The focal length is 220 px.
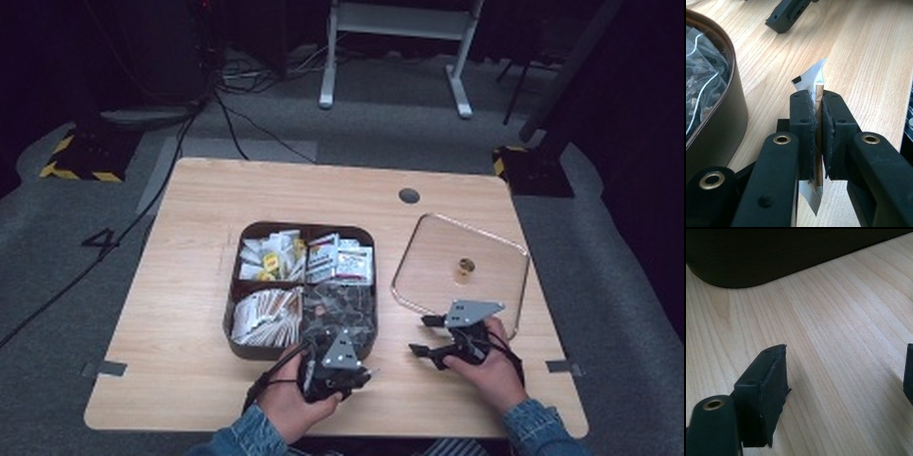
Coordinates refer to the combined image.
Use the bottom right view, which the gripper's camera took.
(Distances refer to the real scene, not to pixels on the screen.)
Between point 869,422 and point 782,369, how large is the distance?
0.156 feet

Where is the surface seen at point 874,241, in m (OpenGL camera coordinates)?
(0.057, 0.076, -0.155)

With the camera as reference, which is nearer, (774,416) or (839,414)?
(774,416)

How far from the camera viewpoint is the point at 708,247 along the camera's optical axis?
0.122m

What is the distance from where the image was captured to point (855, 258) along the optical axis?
0.502ft

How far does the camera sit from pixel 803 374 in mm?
111

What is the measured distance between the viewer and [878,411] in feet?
0.315

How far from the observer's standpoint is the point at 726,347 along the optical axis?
0.125 meters

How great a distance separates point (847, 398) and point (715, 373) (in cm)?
6.9

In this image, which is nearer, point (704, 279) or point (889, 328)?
point (889, 328)

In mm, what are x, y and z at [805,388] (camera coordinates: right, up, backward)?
(4, -23, -107)

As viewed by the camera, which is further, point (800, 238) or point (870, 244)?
point (870, 244)

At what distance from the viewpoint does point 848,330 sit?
12.1 cm

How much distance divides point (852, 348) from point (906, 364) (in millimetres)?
36

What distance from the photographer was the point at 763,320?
0.132 m

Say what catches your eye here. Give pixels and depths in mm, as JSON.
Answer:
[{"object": "box", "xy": [766, 250], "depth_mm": 128}]

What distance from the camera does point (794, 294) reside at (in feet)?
0.460
